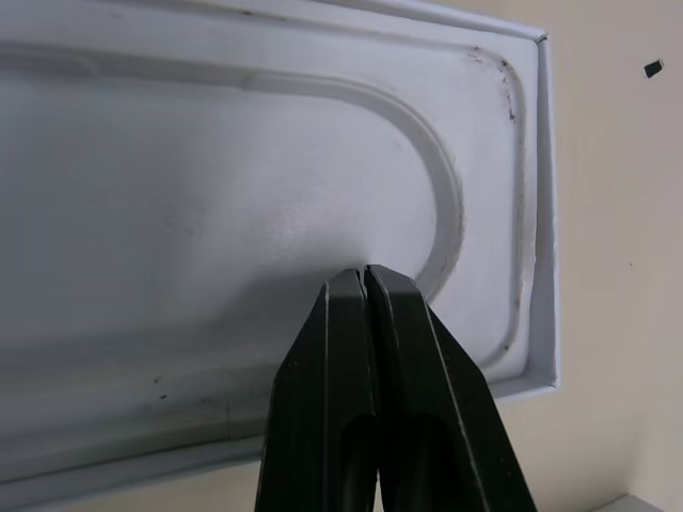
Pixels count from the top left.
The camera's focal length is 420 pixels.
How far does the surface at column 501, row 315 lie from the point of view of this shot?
around 11.6 cm
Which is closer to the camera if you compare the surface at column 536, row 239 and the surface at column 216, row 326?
the surface at column 216, row 326
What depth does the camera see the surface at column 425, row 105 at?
around 10.4 cm
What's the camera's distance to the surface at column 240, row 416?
around 8.8 cm
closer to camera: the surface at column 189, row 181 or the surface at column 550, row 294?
the surface at column 189, row 181
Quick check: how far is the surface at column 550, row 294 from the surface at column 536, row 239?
around 1.8 cm
